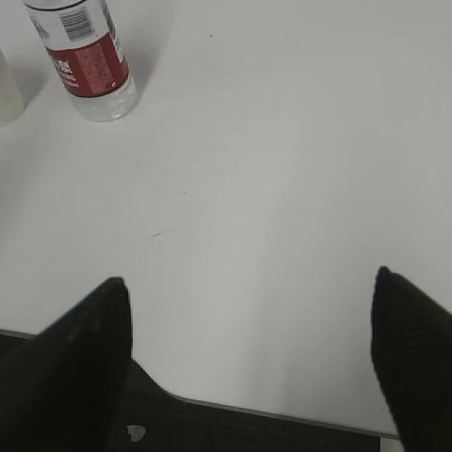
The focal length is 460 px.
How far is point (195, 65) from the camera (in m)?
0.506
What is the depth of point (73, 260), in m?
0.375
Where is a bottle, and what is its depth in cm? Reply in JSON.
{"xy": [85, 56], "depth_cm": 39.7}
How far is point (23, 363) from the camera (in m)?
0.080
